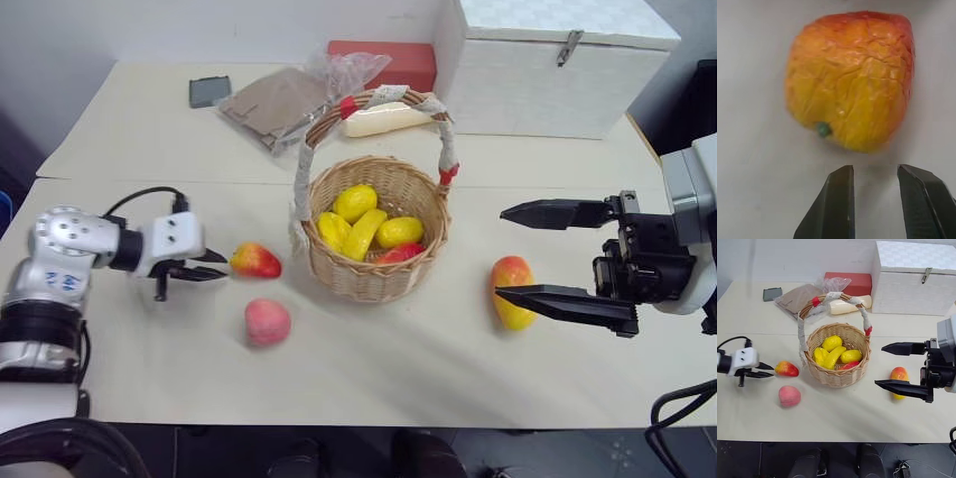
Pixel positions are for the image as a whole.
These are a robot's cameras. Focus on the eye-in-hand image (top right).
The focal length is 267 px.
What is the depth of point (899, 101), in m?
0.097
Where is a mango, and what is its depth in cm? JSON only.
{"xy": [849, 80], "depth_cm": 9.3}
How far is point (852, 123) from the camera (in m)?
0.095
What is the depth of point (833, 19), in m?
0.103
